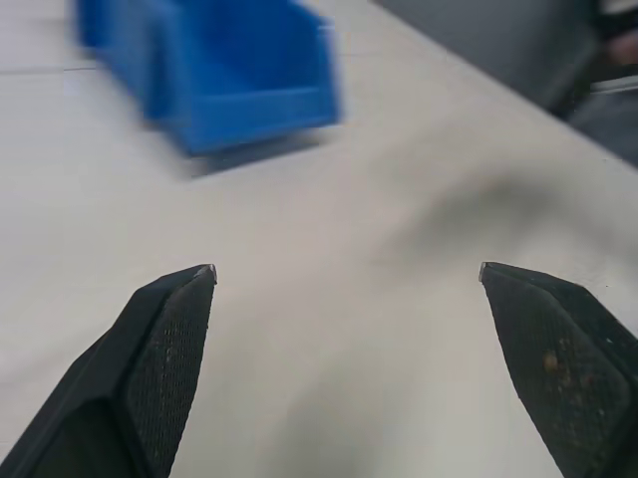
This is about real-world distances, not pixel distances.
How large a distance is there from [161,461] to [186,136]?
178mm

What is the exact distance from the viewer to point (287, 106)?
0.240 metres

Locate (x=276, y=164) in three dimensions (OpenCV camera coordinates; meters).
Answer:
(-0.028, -0.050, 0.258)

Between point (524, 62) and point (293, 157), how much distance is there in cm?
88.1

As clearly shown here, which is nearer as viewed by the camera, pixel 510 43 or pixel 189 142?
pixel 189 142

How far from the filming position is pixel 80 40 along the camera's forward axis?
0.271 metres

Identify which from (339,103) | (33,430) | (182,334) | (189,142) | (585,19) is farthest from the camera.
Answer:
(585,19)

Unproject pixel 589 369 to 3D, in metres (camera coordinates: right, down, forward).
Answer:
(0.044, 0.021, 0.064)

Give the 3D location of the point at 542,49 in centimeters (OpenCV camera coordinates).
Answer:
(51.4, -44.2, 89.1)

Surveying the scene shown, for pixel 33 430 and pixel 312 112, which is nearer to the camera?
pixel 33 430

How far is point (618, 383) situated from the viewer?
58mm

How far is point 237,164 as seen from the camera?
0.245 meters

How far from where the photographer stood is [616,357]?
0.061 meters

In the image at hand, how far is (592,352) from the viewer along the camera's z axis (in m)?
0.063

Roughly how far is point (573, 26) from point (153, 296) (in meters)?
1.116

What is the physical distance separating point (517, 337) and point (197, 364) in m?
0.072

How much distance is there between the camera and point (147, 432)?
62 millimetres

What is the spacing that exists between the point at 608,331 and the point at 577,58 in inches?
42.55

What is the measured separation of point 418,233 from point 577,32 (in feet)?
3.056

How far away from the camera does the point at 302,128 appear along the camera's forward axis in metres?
0.255

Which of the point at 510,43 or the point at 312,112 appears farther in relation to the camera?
the point at 510,43

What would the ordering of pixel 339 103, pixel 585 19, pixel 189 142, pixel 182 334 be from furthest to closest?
pixel 585 19 → pixel 339 103 → pixel 189 142 → pixel 182 334

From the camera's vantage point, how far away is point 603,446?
61 millimetres
